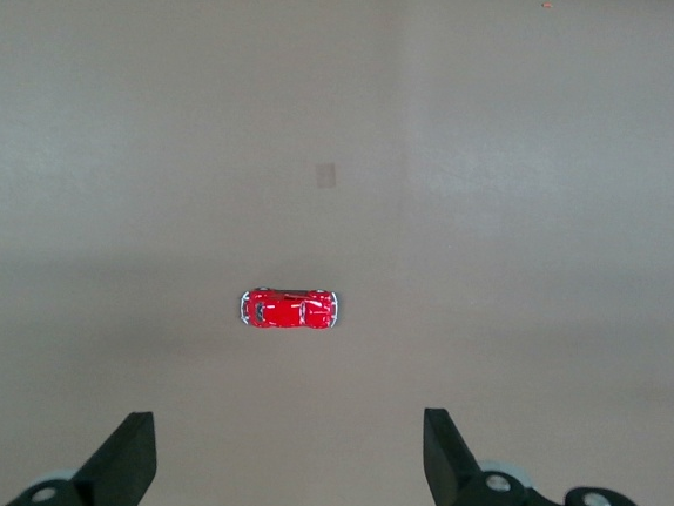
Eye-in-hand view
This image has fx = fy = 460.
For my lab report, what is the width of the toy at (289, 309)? 4.3 cm
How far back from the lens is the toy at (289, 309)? Approximately 53.4 cm.
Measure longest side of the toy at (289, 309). Maybe 11.8 cm.
